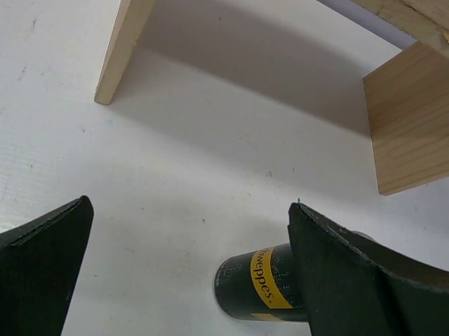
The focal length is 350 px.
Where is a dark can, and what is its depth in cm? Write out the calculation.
Location: (255, 284)
Opposite edges: (249, 253), (264, 320)
Size in the image = sqrt((264 - 249)^2 + (320 - 253)^2) = 69 px
Actual size ≈ 5.2 cm
Distance from the camera = focal length * actual size / size in the image = 350 * 5.2 / 69 = 26.4 cm
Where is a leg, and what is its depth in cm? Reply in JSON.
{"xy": [427, 103], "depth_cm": 43.6}
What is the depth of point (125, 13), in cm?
23.3
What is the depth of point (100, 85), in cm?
30.4
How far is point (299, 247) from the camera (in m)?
0.134
